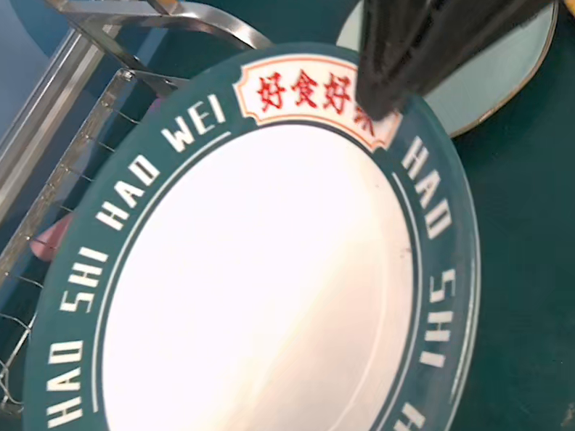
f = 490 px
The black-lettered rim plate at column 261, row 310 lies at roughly 19.3 cm from the camera.
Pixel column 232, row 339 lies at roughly 19.7 cm from the camera.
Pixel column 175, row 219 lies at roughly 23.2 cm from the camera.
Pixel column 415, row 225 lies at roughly 15.6 cm from the camera.
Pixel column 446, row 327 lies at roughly 13.2 cm from the camera.
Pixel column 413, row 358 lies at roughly 13.9 cm from the camera.
